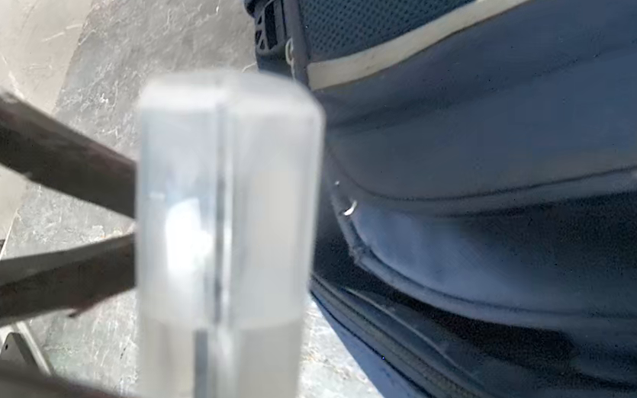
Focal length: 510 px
What is the distance between the camera and the spot at (548, 66), in cm? Return JSON.
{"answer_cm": 13.9}
Not the pixel distance, the real one: how far is the spot at (70, 80) from the spot at (401, 17), in cm? Return JSON.
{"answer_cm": 50.9}
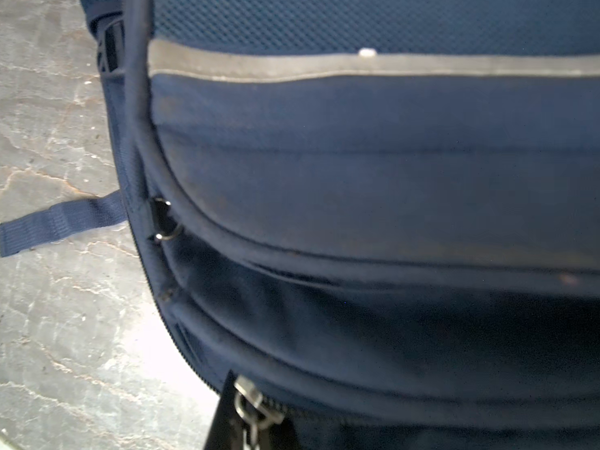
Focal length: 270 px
What is the distance between the camera and the spot at (343, 68), in cm? Return JSON.
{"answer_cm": 8.2}
Not the pixel distance, the real one: how far is the spot at (508, 69) from the spot at (225, 85), in cm? Return JSON.
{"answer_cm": 8.4}
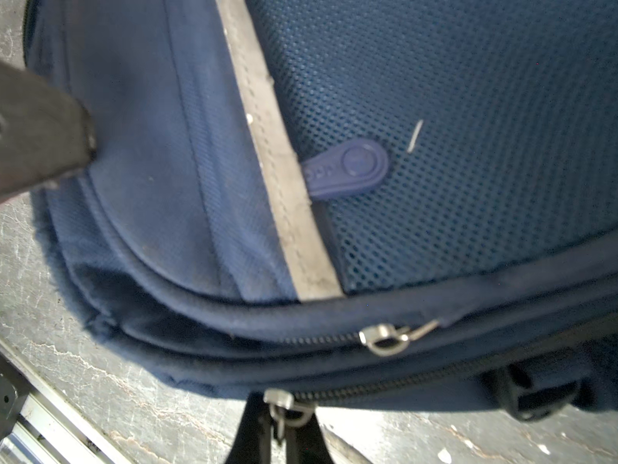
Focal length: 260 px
What is the distance between the camera and the spot at (310, 241), in cm? Return JSON.
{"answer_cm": 6.5}
Not the pixel distance, the real one: how far is the spot at (9, 346) from the spot at (565, 426), in cm? Return JSON.
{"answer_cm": 44.2}
